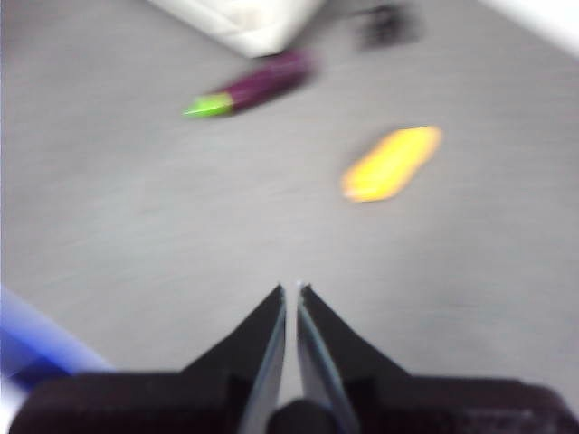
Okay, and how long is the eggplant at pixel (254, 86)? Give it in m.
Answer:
approx. 0.156 m
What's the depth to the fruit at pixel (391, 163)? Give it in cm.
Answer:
approx. 47.8 cm
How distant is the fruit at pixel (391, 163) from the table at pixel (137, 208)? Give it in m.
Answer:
approx. 0.290 m
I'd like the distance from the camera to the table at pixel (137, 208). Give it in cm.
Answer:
approx. 43.8 cm
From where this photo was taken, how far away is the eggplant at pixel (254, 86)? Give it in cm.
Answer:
approx. 49.6 cm
